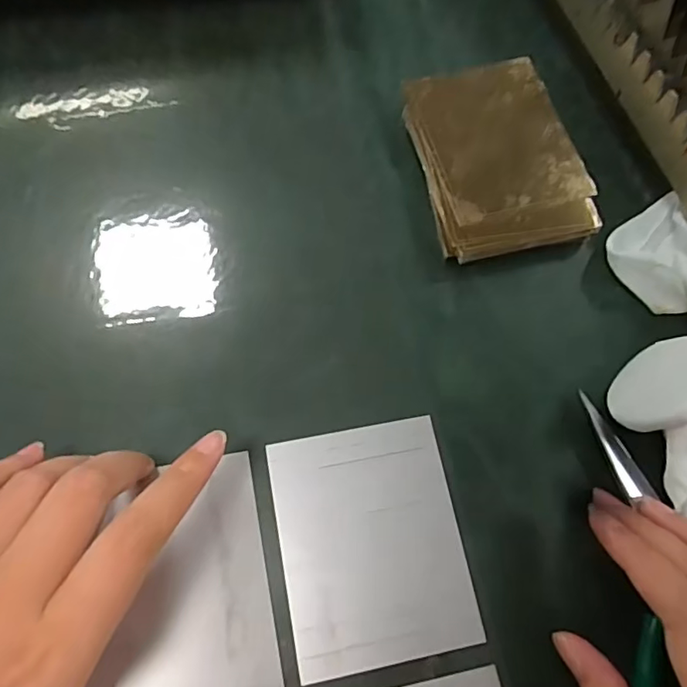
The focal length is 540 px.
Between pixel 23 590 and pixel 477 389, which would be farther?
pixel 477 389

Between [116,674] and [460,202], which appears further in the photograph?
[460,202]

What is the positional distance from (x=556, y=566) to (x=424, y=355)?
0.371 ft

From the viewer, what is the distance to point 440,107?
1.023 ft

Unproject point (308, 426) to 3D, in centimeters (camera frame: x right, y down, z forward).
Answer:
(-1.7, 4.0, 26.0)

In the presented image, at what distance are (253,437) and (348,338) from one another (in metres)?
0.07

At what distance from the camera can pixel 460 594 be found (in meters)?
0.24

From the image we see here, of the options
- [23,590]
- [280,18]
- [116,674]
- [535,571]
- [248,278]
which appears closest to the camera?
[23,590]

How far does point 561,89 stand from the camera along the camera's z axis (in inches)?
13.40

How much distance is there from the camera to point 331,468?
0.26 meters

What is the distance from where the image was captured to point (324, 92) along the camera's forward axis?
329 mm

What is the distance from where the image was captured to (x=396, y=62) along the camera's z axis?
342mm

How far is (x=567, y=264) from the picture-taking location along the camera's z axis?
293mm

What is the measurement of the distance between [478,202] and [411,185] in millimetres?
41

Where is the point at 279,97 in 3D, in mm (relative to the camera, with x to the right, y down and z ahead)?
(-38, -147, 326)

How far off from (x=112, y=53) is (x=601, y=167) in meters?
0.30

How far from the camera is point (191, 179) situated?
0.997 ft

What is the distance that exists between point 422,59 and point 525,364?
0.21m

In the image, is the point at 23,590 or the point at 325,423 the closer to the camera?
the point at 23,590

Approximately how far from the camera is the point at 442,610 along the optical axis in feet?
0.77

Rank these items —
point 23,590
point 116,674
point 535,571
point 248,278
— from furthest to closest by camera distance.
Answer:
point 248,278, point 535,571, point 116,674, point 23,590

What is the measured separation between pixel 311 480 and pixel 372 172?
0.17 meters

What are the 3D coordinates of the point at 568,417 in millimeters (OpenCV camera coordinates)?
(110, 36, 264)
